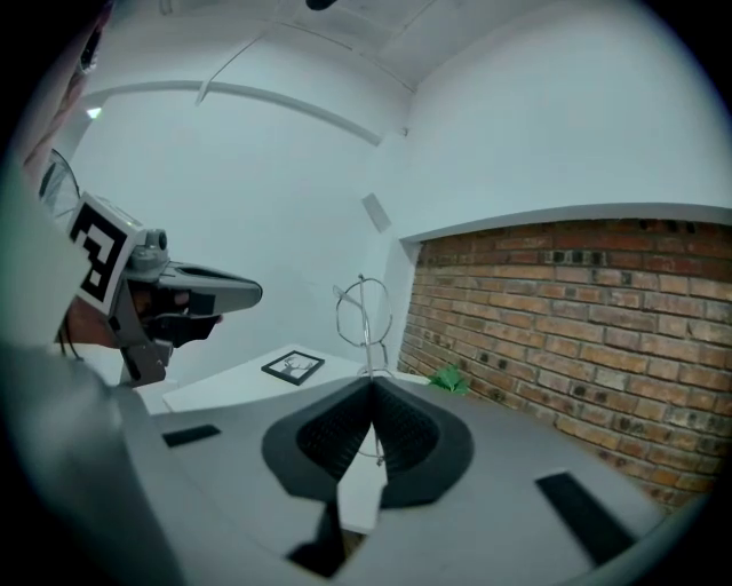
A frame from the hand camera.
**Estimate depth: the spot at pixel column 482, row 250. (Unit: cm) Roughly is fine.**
about 68 cm

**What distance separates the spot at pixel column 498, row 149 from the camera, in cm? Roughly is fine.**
about 48 cm

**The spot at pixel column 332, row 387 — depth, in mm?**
about 89 mm

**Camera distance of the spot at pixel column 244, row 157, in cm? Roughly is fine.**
about 66 cm

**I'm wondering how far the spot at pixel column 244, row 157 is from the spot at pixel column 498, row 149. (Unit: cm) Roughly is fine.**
about 121 cm

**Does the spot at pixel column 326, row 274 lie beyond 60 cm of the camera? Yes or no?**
yes

